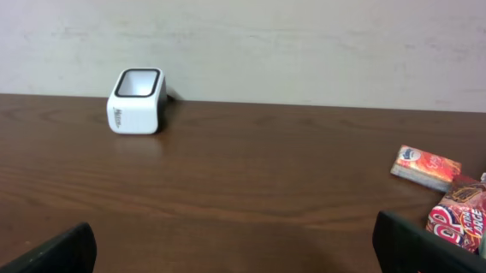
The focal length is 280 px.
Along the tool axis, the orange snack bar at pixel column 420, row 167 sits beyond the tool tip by 25 cm.
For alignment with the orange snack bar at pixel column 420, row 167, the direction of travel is right.
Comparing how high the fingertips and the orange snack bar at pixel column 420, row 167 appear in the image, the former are lower.
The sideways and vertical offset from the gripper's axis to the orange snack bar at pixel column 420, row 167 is 26 cm right and 11 cm down.
